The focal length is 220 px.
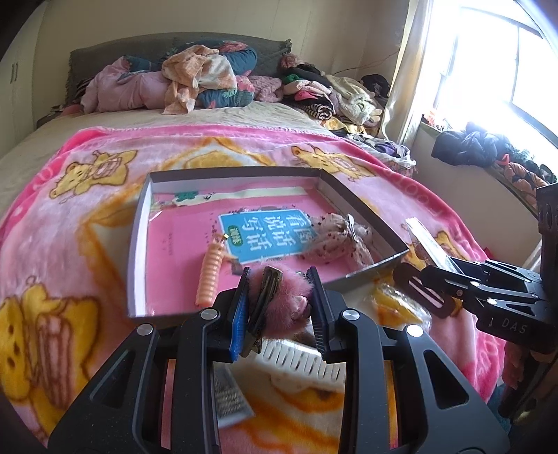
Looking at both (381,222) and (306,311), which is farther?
(381,222)

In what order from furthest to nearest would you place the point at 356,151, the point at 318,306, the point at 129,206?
1. the point at 356,151
2. the point at 129,206
3. the point at 318,306

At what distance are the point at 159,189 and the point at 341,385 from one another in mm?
322

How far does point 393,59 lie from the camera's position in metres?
1.385

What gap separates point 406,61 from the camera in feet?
3.921

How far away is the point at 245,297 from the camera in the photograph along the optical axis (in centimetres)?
9.2

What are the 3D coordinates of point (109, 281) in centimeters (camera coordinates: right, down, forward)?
(-17.0, 5.9, 16.1)

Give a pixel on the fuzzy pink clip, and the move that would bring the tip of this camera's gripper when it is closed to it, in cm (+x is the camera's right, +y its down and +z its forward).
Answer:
(289, 300), offset (0.5, 0.1, -3.8)

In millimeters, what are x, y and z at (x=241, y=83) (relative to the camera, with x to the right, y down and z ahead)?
(-197, -746, 971)

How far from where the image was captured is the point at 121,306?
0.147 m

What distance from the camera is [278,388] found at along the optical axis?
0.128m

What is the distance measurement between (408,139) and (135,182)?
1.945m

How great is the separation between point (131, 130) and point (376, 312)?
2.394 ft

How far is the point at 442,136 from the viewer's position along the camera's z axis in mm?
1253

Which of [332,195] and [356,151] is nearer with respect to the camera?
[332,195]

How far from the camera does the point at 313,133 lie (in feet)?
2.473

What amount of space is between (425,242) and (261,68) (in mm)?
2009

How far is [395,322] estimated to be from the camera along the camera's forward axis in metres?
0.183
